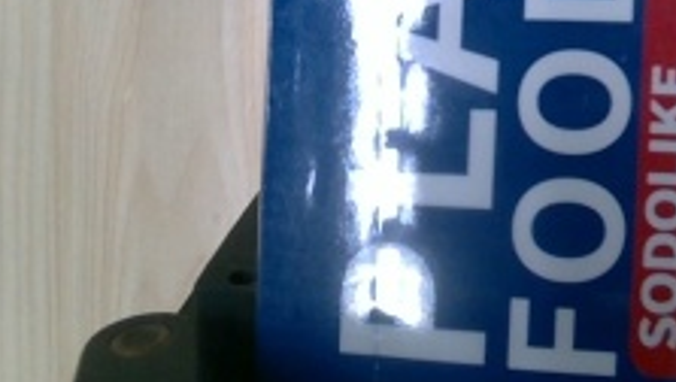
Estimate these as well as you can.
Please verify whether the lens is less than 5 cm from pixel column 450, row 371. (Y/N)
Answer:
N.
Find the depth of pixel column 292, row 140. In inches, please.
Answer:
3.0 in.
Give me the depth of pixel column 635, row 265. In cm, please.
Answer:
6.5 cm.
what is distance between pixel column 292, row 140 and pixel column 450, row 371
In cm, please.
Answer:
3.1 cm.
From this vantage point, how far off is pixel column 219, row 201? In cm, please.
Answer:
22.5 cm.
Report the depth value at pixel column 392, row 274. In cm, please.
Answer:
7.2 cm.
